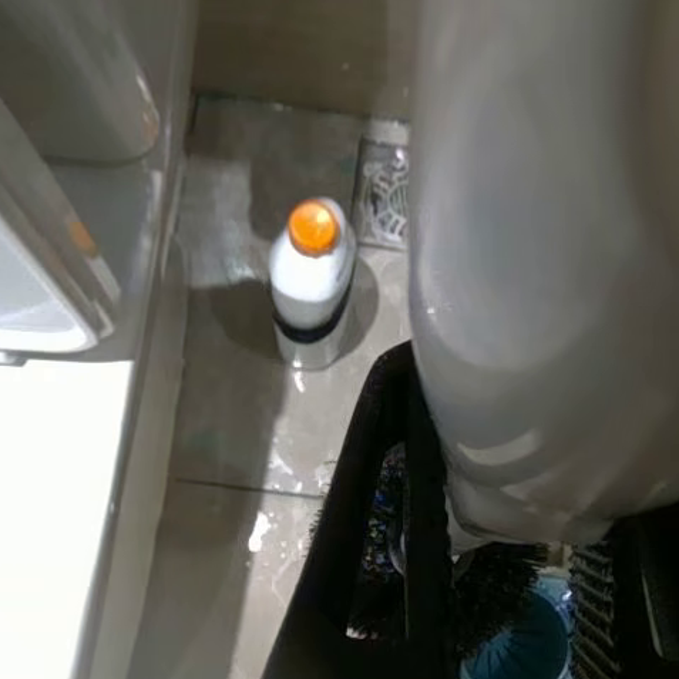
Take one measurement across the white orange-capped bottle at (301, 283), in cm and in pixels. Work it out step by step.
Physical span ~ 5.6 cm
Edge pixels: (269, 283), (352, 283)
Apparent span = 352 - 269 = 83 px
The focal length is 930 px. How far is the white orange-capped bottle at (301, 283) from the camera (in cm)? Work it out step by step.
Distance = focal length * physical span / apparent span = 930 * 5.6 / 83 = 62.7 cm
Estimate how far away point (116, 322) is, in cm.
42.0
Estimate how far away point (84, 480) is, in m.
0.413
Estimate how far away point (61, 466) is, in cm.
41.3
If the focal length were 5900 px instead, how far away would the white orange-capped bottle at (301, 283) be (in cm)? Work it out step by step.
Distance = focal length * physical span / apparent span = 5900 * 5.6 / 83 = 398.1 cm
